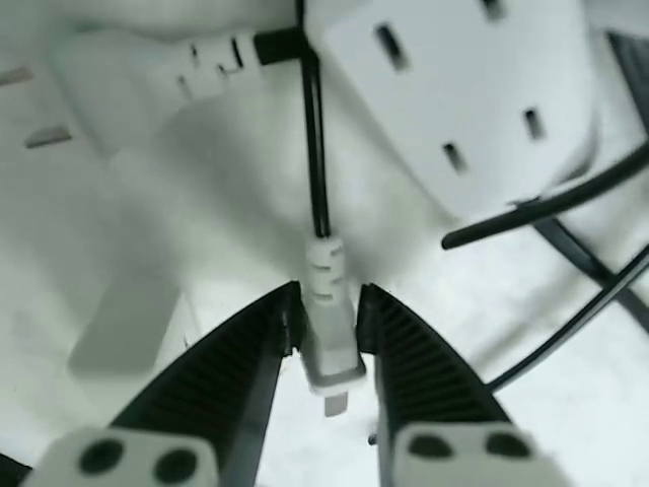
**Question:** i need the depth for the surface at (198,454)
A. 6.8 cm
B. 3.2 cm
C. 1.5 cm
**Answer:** A

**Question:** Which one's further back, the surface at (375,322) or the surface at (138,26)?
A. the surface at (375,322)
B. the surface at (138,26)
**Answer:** A

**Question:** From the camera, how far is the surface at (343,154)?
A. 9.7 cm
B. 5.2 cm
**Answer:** A

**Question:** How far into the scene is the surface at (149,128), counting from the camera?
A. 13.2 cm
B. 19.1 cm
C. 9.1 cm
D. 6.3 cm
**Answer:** C

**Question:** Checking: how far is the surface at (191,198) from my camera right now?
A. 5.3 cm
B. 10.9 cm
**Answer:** B

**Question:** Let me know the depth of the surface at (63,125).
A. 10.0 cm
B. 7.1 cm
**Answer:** A

